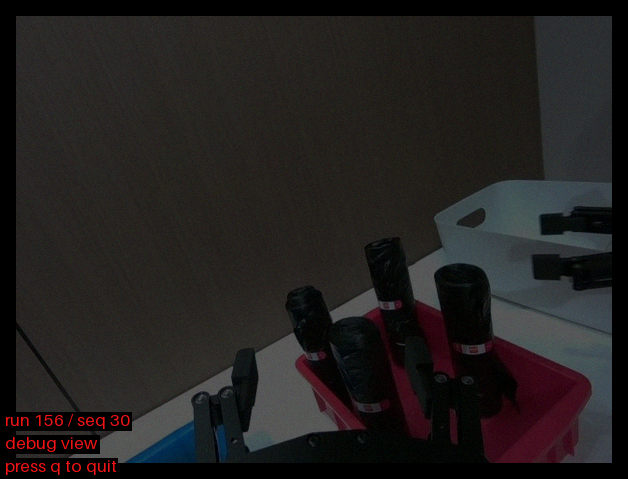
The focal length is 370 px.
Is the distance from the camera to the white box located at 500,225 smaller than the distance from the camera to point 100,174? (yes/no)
no

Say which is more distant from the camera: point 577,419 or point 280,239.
point 280,239

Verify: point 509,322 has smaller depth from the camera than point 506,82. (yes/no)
yes

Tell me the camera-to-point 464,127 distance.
It's 0.716 meters away.

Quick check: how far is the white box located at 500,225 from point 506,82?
I get 0.308 meters.

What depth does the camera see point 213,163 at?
It's 0.518 meters away.

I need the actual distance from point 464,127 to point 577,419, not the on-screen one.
Best guess: 0.554 meters.

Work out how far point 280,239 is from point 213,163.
It's about 0.155 meters.

